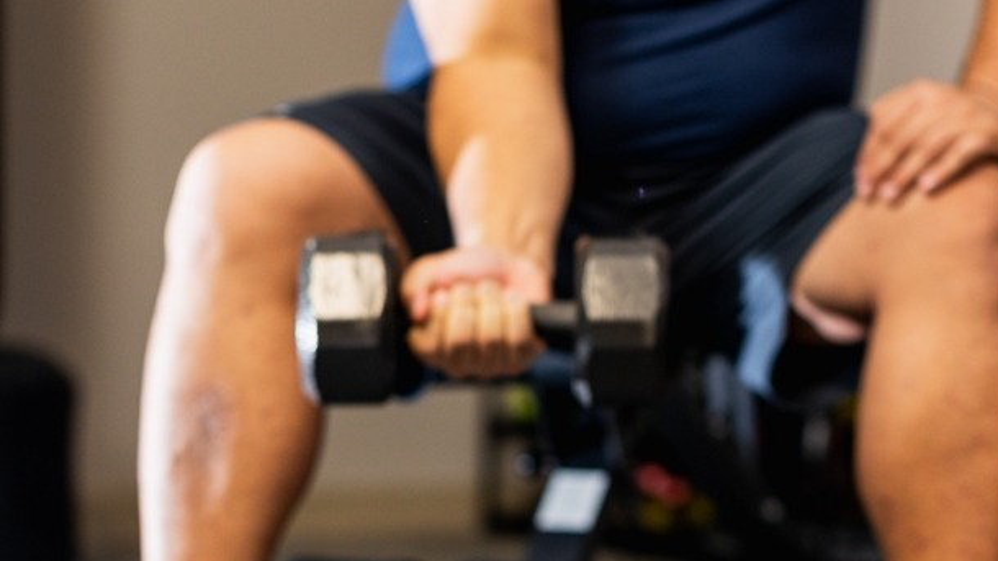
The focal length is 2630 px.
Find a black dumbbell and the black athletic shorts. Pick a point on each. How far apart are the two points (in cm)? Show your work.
Black dumbbell: pixel (375, 318), depth ≈ 185.0 cm
Black athletic shorts: pixel (674, 206), depth ≈ 226.2 cm
Difference in the image plane ≈ 25.5 cm
Depth difference = 226.2 - 185.0 = 41.2 cm
Total distance = √(difference in the image plane² + depth difference²) = √(25.5² + 41.2²) = 48.5 cm
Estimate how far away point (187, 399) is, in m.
1.989
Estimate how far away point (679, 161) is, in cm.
227.8
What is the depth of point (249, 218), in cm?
200.6
